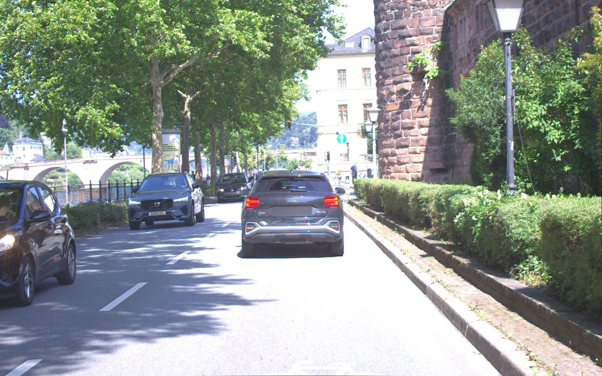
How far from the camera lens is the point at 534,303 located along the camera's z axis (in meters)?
9.47

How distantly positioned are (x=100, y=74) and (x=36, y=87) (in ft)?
11.5

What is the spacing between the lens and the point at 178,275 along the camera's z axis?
1556 cm

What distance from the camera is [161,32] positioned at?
155ft

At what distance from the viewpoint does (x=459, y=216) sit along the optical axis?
50.3 feet

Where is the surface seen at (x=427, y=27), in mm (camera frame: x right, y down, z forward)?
(6072, -7379, 50888)

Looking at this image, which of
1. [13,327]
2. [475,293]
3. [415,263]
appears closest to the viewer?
[13,327]

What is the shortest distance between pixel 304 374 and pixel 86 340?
2.62 metres

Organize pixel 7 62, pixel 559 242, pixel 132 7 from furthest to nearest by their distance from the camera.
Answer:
pixel 7 62 → pixel 132 7 → pixel 559 242

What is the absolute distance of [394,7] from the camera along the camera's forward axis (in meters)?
52.5

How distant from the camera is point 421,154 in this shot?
5135 centimetres

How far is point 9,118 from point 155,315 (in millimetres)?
48154

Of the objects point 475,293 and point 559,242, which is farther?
point 475,293

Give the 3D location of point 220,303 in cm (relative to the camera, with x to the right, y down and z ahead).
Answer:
(-90, 136, 1233)

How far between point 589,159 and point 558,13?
9.11 metres

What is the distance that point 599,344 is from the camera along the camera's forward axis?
731 centimetres

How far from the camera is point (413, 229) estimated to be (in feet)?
68.5

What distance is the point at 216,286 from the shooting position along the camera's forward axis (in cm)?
1416

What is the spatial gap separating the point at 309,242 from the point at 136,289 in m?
4.61

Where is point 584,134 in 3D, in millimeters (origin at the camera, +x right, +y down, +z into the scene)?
(6443, -1106, 24232)

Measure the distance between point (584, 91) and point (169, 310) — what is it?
14.8 m

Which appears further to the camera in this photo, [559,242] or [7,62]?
[7,62]

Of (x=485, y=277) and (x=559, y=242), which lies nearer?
(x=559, y=242)
